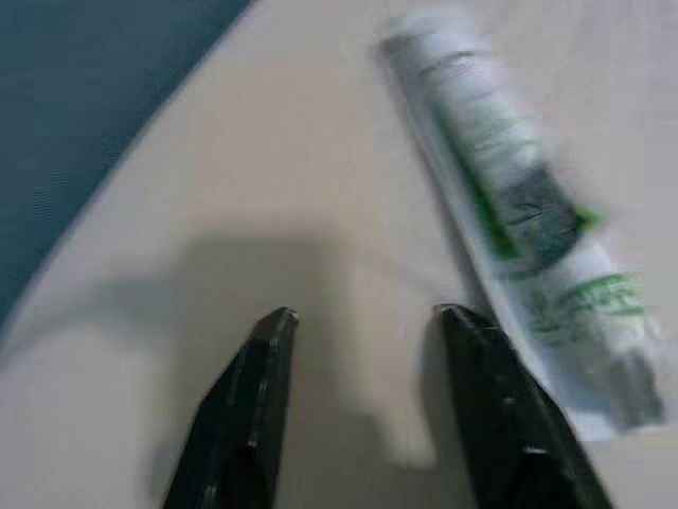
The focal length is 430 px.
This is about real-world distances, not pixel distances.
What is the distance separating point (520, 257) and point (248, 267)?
7.4cm

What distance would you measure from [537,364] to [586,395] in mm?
12

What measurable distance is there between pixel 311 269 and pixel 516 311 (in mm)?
55

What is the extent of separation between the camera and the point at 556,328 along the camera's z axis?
9.8cm

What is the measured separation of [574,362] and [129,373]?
0.11 meters

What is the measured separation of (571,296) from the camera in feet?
0.31

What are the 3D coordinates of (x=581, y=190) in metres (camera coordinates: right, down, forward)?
(0.065, -0.017, 0.117)

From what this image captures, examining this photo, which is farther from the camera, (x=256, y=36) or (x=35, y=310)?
(x=256, y=36)

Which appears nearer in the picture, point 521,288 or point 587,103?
point 521,288

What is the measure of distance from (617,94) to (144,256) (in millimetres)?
156

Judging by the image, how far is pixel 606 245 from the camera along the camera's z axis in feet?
0.35

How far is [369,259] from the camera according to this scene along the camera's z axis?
0.397 ft

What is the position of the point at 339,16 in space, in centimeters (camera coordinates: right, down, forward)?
(-0.1, -9.7, 17.5)

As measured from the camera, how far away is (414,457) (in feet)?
0.32

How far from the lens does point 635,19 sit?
0.495 ft

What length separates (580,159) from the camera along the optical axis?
0.12 metres

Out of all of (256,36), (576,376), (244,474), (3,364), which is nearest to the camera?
(244,474)

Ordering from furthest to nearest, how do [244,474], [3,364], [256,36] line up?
[256,36] → [3,364] → [244,474]

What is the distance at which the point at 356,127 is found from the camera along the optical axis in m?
0.14

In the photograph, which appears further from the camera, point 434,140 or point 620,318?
point 434,140

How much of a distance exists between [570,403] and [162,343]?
103 mm

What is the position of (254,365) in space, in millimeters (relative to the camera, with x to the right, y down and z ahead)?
(-17, 21, 81)

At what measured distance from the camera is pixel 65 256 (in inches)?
5.56
